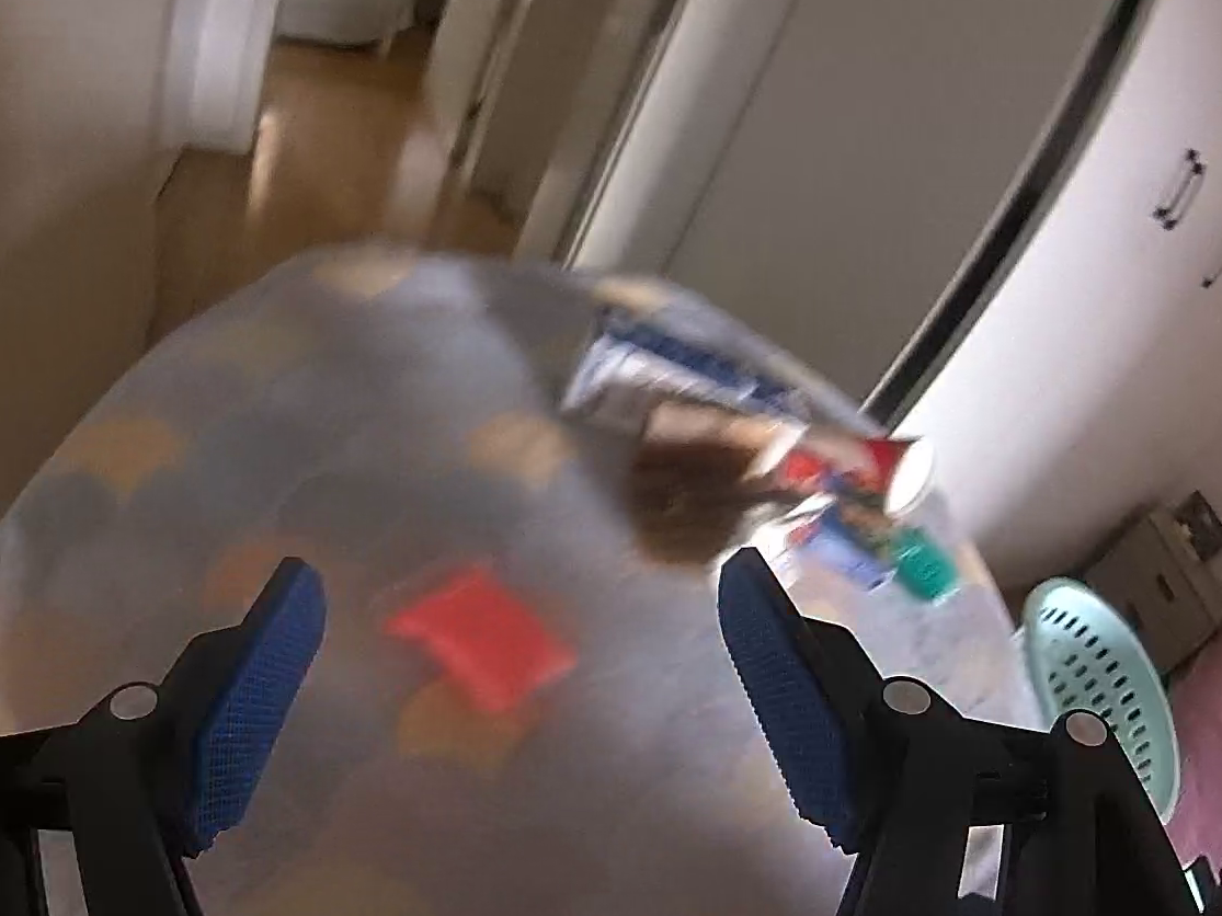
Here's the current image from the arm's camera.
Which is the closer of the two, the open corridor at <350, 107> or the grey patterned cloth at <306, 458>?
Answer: grey patterned cloth
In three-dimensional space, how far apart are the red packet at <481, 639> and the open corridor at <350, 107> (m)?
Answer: 2.811
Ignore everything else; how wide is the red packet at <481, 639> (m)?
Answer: 0.060
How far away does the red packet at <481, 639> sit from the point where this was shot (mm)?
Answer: 258
